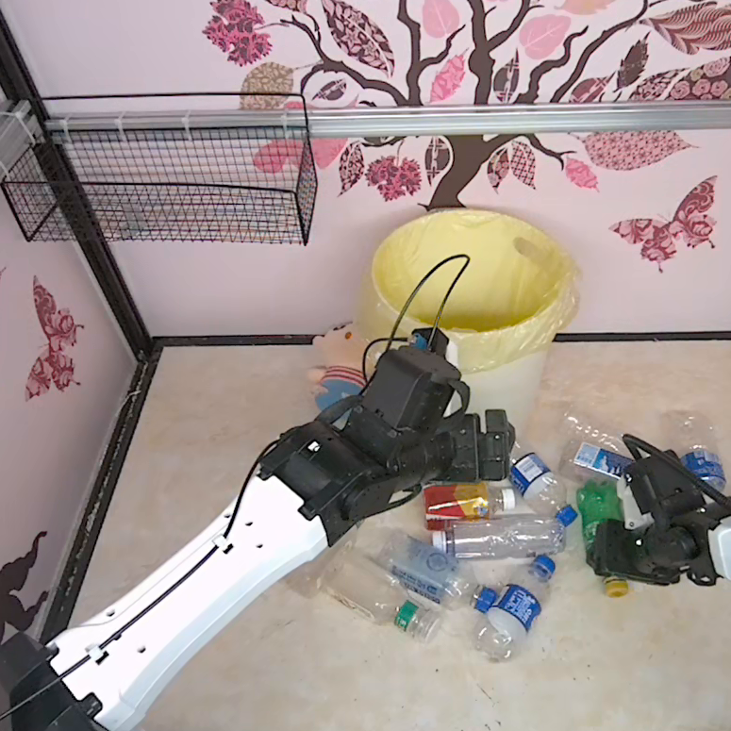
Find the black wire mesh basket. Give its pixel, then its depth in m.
(235, 183), 0.810 m
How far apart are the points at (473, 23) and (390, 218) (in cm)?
30.8
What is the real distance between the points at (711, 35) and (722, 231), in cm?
34.0
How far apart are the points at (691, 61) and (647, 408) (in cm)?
52.1
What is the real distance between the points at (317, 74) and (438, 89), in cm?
16.3
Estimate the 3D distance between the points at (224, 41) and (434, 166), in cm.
32.7
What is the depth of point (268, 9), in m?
0.845
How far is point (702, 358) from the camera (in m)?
1.220
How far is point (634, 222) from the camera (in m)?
1.126
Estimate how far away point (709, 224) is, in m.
1.130
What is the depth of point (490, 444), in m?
0.652
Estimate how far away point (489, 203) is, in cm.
108.2
